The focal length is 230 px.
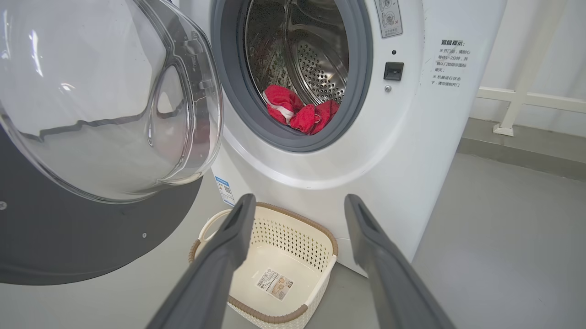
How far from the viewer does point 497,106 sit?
1010 mm

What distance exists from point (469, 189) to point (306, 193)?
691 mm

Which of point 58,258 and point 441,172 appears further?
point 441,172

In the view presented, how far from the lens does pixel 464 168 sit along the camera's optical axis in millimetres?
918

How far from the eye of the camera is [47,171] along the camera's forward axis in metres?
0.217

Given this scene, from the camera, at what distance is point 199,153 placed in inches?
13.64

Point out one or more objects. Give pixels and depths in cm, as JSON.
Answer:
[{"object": "basket", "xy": [316, 238], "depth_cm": 54.7}]

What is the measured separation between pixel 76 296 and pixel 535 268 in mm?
1222

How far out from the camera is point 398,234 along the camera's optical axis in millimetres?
409

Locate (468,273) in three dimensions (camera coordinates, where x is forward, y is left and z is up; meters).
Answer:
(0.558, -0.448, -0.231)

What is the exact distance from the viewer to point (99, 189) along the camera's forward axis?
0.861 feet

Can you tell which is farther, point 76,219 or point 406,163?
point 406,163

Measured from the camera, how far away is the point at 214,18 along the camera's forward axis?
1.393ft

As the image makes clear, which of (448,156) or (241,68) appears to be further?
(241,68)

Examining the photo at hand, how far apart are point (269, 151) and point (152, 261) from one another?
0.496m

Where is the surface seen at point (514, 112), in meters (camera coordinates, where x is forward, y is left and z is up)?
(0.923, -0.956, 0.307)

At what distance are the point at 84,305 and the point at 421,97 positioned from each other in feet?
2.872

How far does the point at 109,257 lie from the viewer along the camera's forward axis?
28.7 cm
